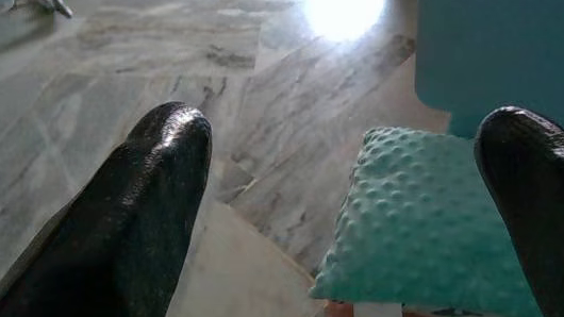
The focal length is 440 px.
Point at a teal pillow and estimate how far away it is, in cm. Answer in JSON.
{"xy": [423, 238], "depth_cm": 44.8}
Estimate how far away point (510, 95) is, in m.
0.555
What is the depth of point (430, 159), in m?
0.518
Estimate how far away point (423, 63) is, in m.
0.558
